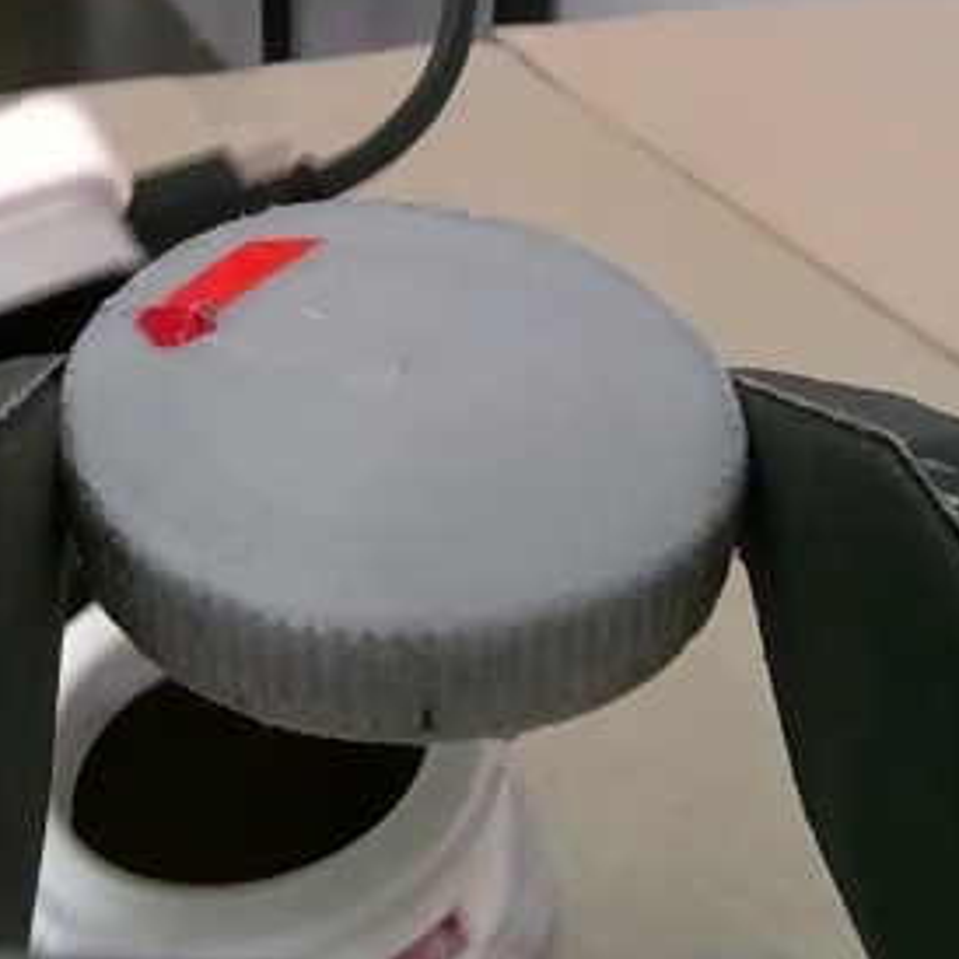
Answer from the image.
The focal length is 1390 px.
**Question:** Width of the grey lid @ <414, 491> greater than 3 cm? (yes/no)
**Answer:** yes

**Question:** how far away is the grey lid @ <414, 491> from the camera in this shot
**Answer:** 89 mm

